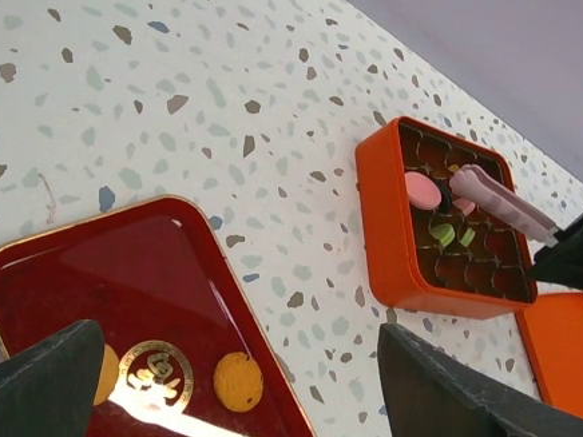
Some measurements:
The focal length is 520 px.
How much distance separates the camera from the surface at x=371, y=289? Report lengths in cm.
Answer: Roughly 49.9 centimeters
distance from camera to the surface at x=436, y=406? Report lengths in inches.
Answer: Roughly 3.8 inches
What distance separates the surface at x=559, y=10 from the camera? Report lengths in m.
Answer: Roughly 0.656 meters
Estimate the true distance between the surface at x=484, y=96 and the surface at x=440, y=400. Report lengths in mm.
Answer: Roughly 740 millimeters
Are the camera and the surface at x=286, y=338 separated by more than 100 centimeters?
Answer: No
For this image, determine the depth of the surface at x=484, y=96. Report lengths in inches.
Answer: Roughly 30.0 inches
